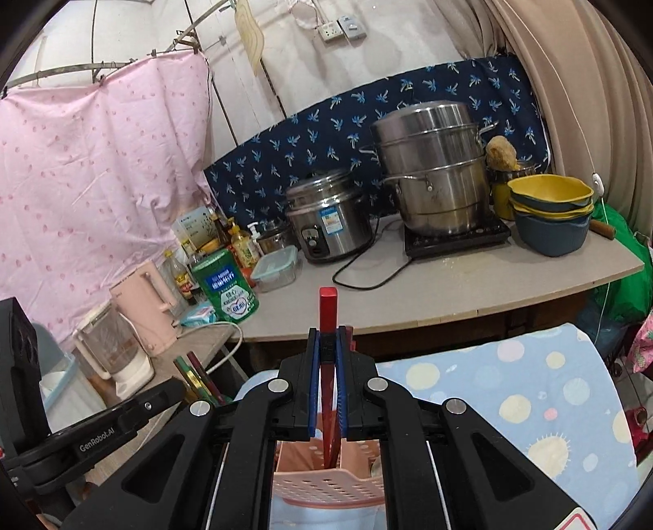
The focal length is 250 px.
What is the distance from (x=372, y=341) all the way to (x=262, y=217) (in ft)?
2.75

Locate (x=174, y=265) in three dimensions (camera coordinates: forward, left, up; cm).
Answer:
(88.9, 62.0, 3.4)

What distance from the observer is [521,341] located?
0.32 m

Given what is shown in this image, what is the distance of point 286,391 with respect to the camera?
0.248 ft

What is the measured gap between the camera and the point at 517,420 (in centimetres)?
21.4

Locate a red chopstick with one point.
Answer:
(327,310)

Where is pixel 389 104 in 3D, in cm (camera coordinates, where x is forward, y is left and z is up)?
(72.6, -21.7, 59.7)

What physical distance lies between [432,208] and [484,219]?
0.17 metres

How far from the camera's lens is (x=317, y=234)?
0.73 m

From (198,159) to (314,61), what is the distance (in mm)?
689

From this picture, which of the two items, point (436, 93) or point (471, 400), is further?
point (436, 93)

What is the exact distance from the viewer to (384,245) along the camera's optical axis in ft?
2.53

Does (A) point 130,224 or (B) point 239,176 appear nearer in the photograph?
(A) point 130,224

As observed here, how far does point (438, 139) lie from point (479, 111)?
1.498ft

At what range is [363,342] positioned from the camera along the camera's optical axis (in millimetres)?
542

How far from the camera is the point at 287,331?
552mm

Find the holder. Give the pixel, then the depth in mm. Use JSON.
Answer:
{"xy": [327, 485], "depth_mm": 170}

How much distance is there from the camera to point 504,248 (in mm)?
512

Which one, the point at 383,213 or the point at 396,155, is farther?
the point at 383,213
